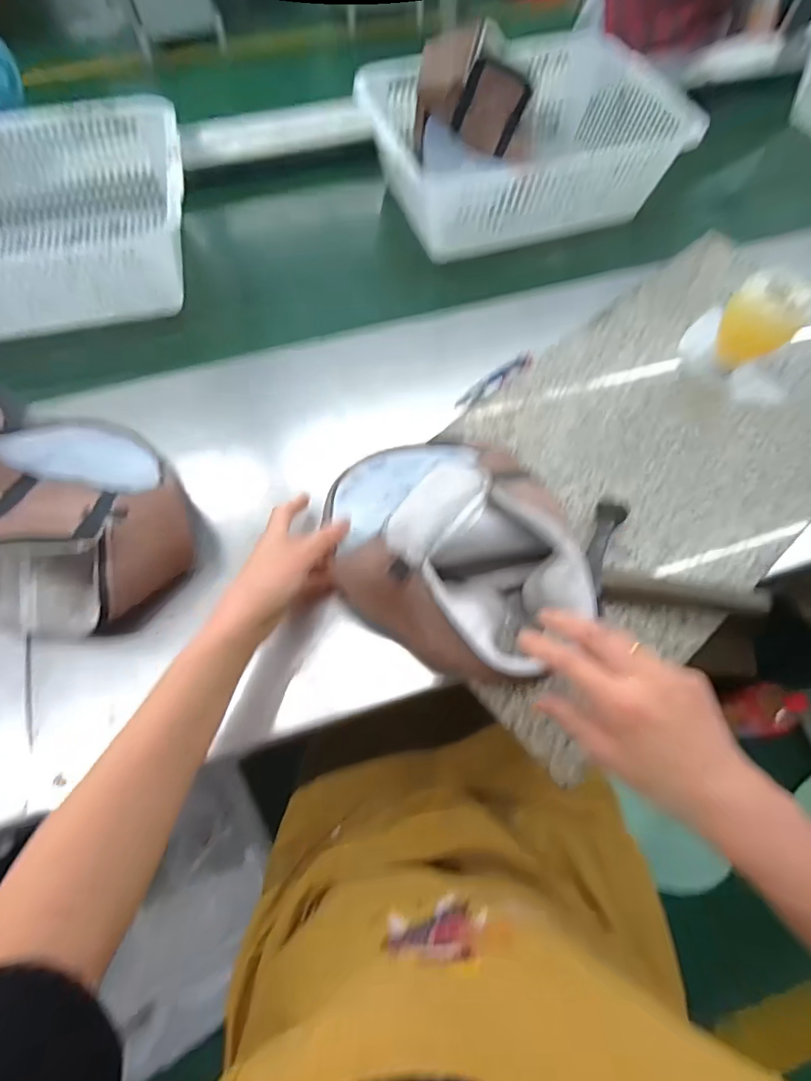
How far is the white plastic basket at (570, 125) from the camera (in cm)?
71.1
